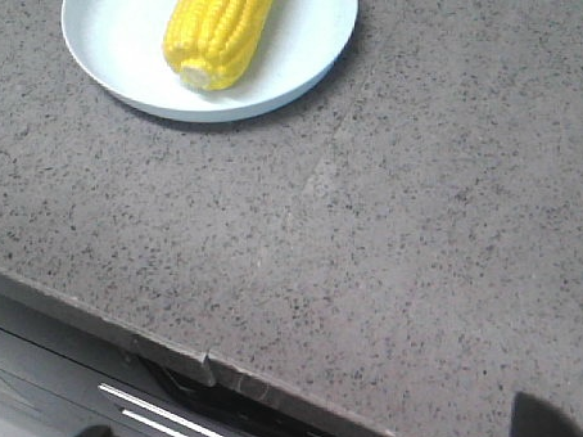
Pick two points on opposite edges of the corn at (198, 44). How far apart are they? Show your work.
Actual size ~ 5.4 cm
Edge pixels: (163, 44), (257, 44)
Size in pixels = 257 - 163 = 94 px
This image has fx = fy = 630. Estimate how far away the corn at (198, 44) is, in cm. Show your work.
Depth = focal length * actual size / size in pixels = 630 * 5.4 / 94 = 36.2 cm
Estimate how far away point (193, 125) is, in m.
0.38
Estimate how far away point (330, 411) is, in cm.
29.8
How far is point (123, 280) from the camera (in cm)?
32.8
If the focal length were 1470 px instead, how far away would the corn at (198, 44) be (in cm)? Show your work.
Depth = focal length * actual size / size in pixels = 1470 * 5.4 / 94 = 84.4 cm
